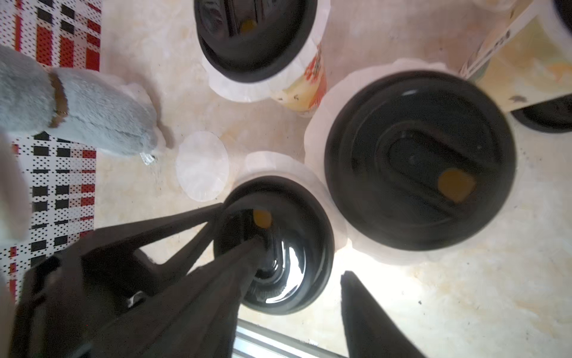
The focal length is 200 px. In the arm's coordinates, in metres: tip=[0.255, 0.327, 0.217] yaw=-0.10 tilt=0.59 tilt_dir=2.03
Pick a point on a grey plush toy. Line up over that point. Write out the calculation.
Grey plush toy: at (82, 105)
Spot straight below the gripper: (304, 267)
Gap right in the picture: about -0.364 m
Gap up in the picture: about 0.152 m
Picture right, in the arm's axes = (cos(yaw), sin(yaw)) = (cos(-0.10), sin(-0.10)) = (0.995, -0.100)
Picture up, in the arm's axes = (-sin(yaw), cos(yaw)) = (0.100, 0.995)
Move = gap right * picture right + gap up * picture up = -0.364 * (0.995, -0.100) + 0.152 * (0.100, 0.995) = (-0.347, 0.188) m
Target = tip + move = (0.255, 0.327) + (-0.347, 0.188) = (-0.092, 0.515) m
Distance to move = sqrt((-0.347)^2 + 0.188^2) = 0.395 m
Lined up before moving (within 0.02 m)? 0.395 >= 0.02, so no
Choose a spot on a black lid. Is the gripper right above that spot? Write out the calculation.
Black lid: at (420, 160)
Spot straight below the gripper: (304, 267)
Gap right in the picture: about 0.059 m
Gap up in the picture: about 0.058 m
Picture right, in the arm's axes = (cos(yaw), sin(yaw)) = (cos(-0.10), sin(-0.10)) = (0.995, -0.100)
Picture up, in the arm's axes = (-sin(yaw), cos(yaw)) = (0.100, 0.995)
Move = gap right * picture right + gap up * picture up = 0.059 * (0.995, -0.100) + 0.058 * (0.100, 0.995) = (0.065, 0.052) m
Target = tip + move = (0.255, 0.327) + (0.065, 0.052) = (0.320, 0.379) m
Distance to move = sqrt(0.065^2 + 0.052^2) = 0.083 m
Lined up (within 0.02 m)? 0.083 >= 0.02, so no
